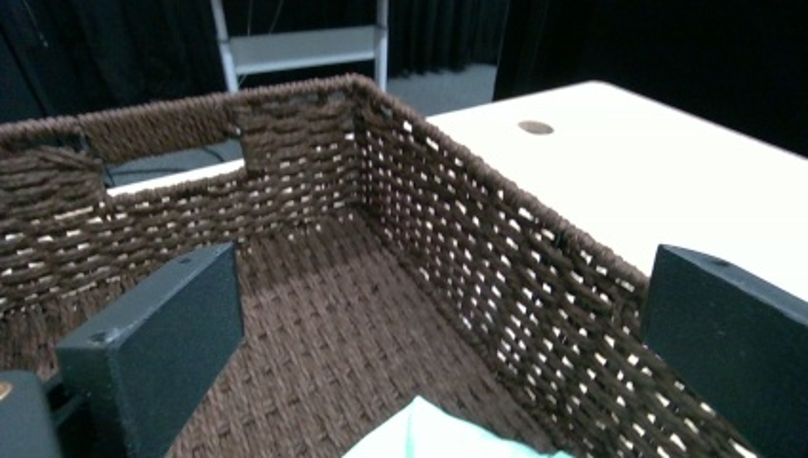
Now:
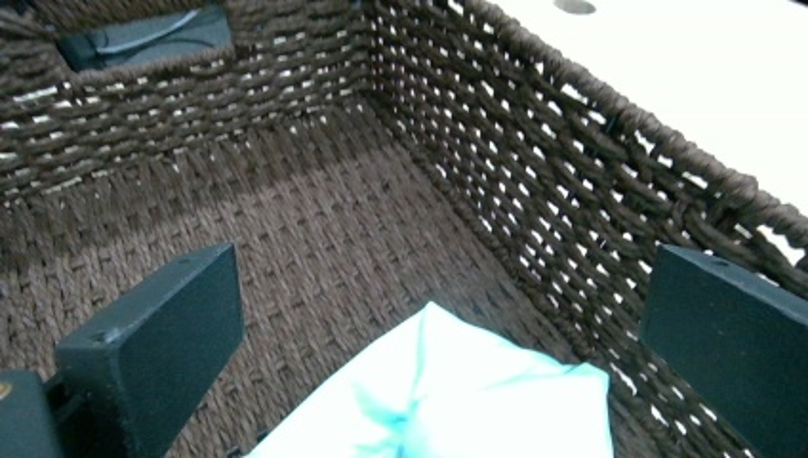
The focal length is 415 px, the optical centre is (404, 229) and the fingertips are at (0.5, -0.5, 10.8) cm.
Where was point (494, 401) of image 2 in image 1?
out of view
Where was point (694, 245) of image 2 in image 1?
[634, 339]
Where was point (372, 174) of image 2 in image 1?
[362, 277]
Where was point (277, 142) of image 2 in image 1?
[277, 248]
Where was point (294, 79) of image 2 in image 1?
[295, 194]
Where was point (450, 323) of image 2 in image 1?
[436, 416]
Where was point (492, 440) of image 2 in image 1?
out of view
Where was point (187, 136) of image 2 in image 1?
[197, 244]
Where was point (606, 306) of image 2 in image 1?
[575, 396]
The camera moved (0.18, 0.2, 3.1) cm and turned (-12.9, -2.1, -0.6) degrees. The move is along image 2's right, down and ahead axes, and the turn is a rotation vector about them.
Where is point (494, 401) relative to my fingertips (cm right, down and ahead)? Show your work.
In image 1: out of view, so can't triangulate
Estimated depth ≈ 16.5 cm
Right of the camera = (x − centre x) × depth ÷ focal length = (494 − 404) × 16.5 ÷ 415 = 3.6 cm
Down from the camera = (y − centre y) × depth ÷ focal length = (401 − 229) × 16.5 ÷ 415 = 6.8 cm
Offset = (right, down, depth) − fingertips = (3.6, 6.8, 16.5) − (0.5, -0.5, 10.8) = (3.1, 7.3, 5.7) cm
Between the fingers? no
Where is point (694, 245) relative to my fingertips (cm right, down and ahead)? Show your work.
In image 1: (634, 339)
Lens distortion: small
With the camera's turn undone = (634, 339) rotated by (12.9, 2.1, 0.6) degrees = (645, 247)
Shift in x = 645 − 694 = -49 px
Pixels from centre = 645 − 404 = 241 px
Depth = (focal length × move right − pixels from centre × move ahead) ÷ shift = (415 × 0.18 − 241 × 3.1) ÷ (-49) = (74.7 − 747.1) ÷ (-49) = -672.4 ÷ (-49) = 13.7 cm
Right of the camera = (x − centre x) × depth ÷ focal length = (694 − 404) × 13.7 ÷ 415 = 9.6 cm
Down from the camera = (y − centre y) × depth ÷ focal length = (245 − 229) × 13.7 ÷ 415 = 0.5 cm
Offset = (right, down, depth) − fingertips = (9.6, 0.5, 13.7) − (0.5, -0.5, 10.8) = (9.1, 1.0, 2.9) cm
Between the fingers? no
